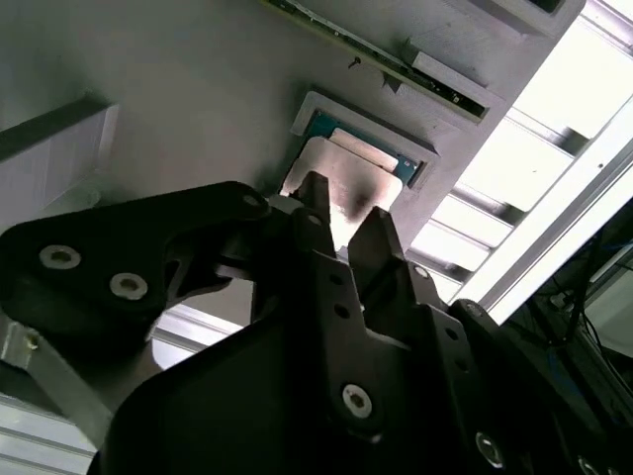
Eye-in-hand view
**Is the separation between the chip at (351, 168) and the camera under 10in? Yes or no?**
Yes

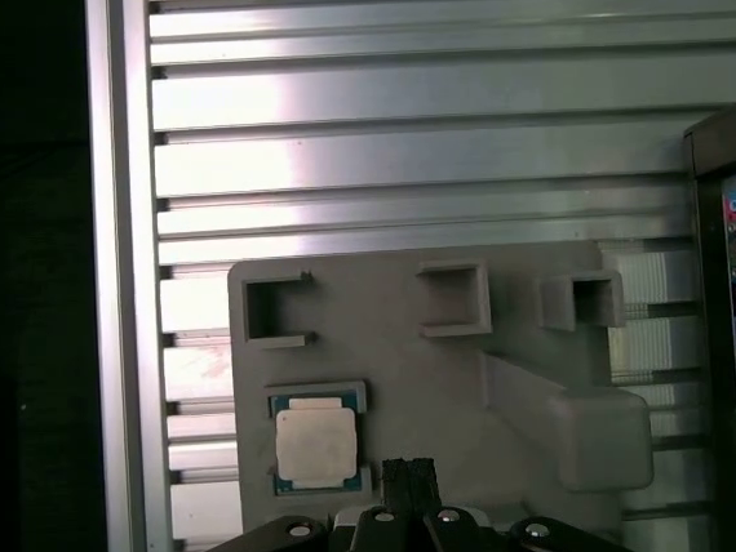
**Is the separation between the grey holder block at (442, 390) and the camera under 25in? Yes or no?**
Yes

